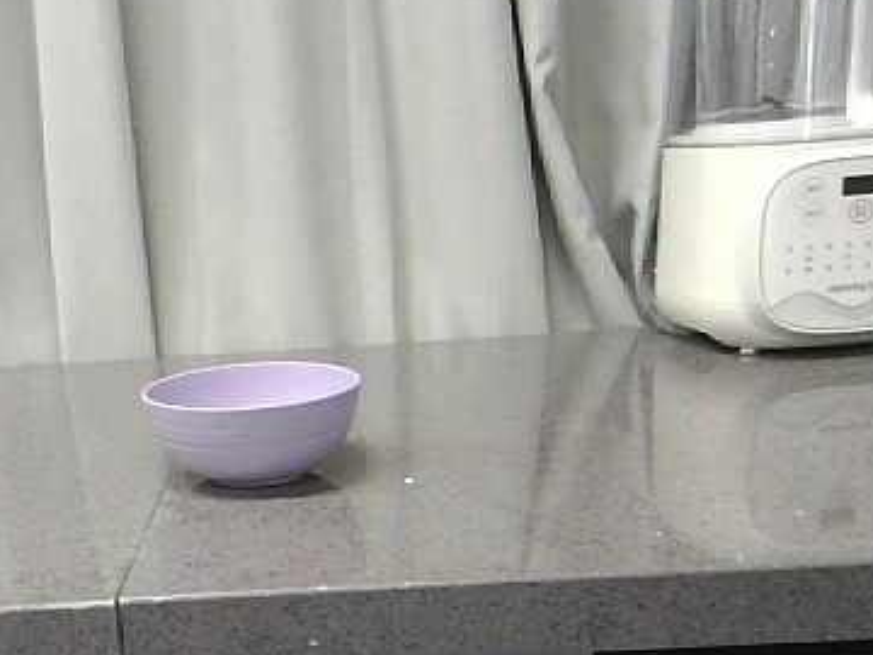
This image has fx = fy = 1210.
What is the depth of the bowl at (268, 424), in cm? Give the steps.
Real size ≈ 11.6 cm
Edge pixels: (153, 424), (350, 424)
Size in pixels = 350 − 153 = 197 px
Distance from the camera = focal length × real size / size in pixels = 1210 × 11.6 / 197 = 71.2 cm
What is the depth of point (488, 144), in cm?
112.2
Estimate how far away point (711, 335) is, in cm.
101.8
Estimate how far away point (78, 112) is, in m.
1.12
